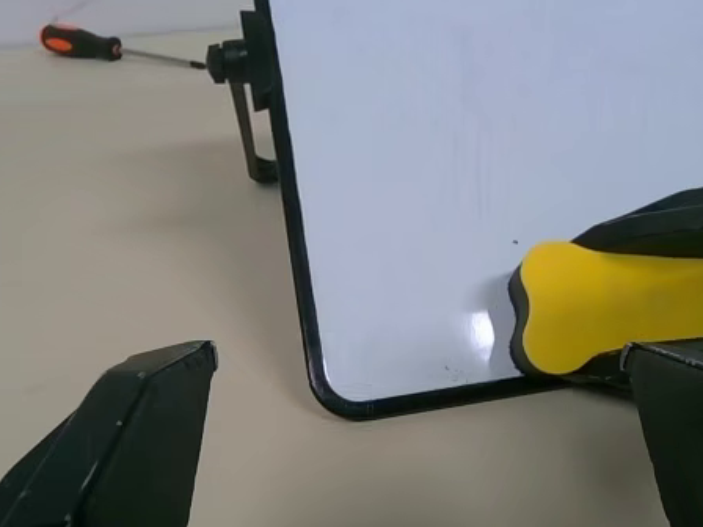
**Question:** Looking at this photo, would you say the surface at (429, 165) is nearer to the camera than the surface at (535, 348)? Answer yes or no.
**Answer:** no

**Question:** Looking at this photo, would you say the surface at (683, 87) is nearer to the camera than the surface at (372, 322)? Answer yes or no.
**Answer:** no

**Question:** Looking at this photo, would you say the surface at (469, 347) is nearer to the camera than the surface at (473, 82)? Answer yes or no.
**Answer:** yes

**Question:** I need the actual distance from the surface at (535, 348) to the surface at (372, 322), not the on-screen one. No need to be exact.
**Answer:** The distance separating the surface at (535, 348) and the surface at (372, 322) is roughly 2in.

